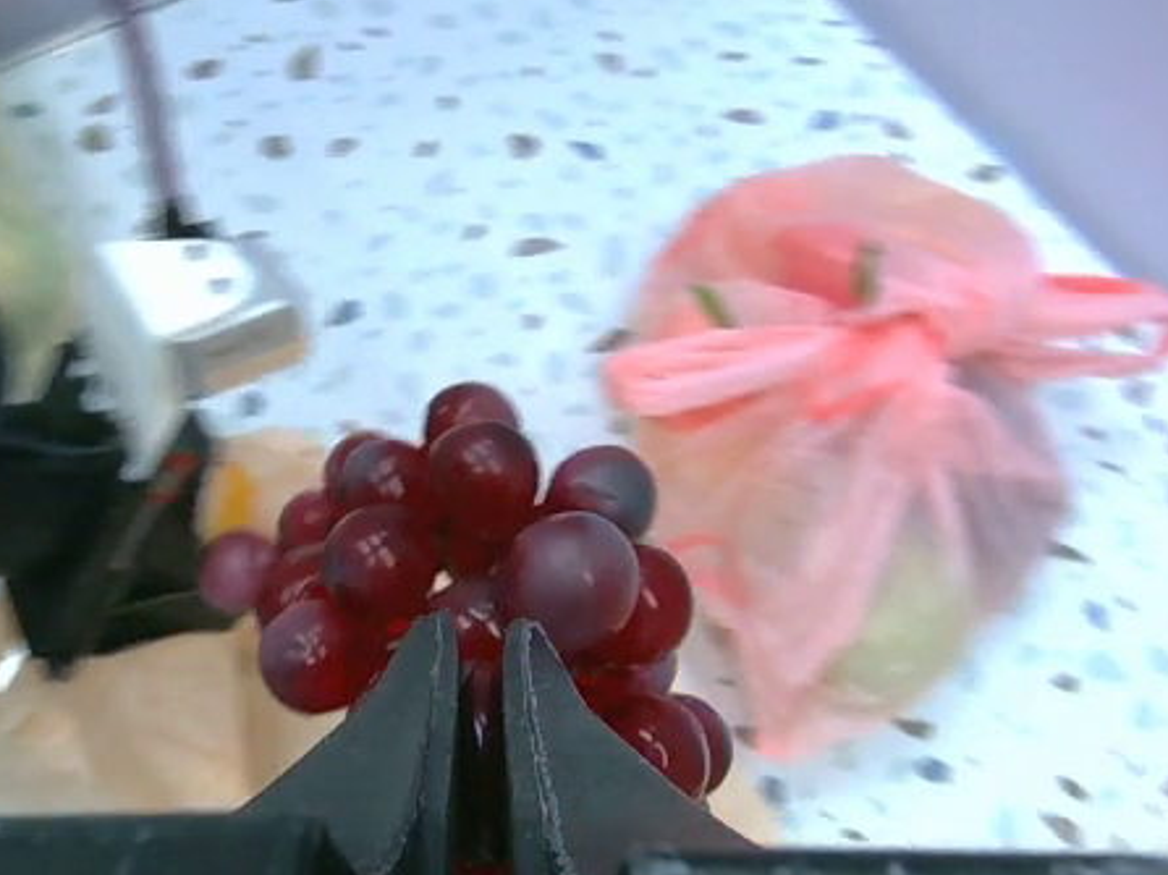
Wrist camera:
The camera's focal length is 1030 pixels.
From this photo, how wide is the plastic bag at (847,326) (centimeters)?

That'd be about 22 centimeters.

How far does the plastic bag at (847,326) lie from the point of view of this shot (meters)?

The plastic bag at (847,326) sits about 0.43 meters away.

